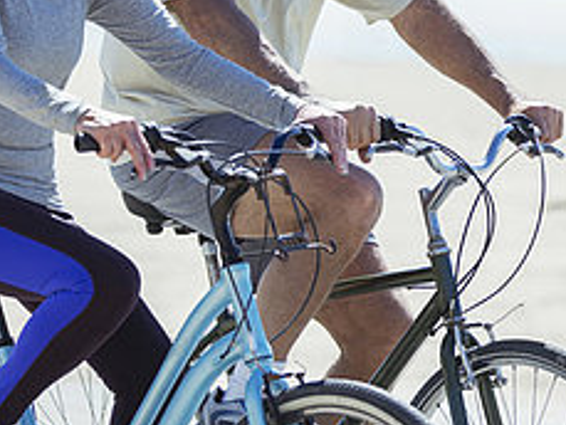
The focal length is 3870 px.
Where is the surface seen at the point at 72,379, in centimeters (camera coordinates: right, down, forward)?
(-89, 71, 1652)

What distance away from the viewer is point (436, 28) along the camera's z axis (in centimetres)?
954

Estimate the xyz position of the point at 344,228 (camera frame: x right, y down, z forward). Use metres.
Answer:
(0.14, 0.04, 8.50)

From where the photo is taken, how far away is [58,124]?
7.17 m

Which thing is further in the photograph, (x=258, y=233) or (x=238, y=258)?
(x=258, y=233)

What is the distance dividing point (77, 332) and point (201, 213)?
3.69 ft

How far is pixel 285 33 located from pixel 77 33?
1.55 m

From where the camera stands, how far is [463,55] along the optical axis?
373 inches

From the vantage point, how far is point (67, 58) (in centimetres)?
788

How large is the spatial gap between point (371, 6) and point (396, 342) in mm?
1213

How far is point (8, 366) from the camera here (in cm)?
761

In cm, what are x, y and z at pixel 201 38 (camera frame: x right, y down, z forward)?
(-18, -39, 857)

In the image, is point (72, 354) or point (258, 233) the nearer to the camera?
point (72, 354)

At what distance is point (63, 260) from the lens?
7.58 meters

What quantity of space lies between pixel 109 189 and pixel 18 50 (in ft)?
104

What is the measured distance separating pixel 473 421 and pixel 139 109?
142 centimetres

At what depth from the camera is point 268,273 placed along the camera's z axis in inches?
345

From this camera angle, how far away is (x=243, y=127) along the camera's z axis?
9005 mm

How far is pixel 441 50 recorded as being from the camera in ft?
31.2

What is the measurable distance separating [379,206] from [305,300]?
0.27m
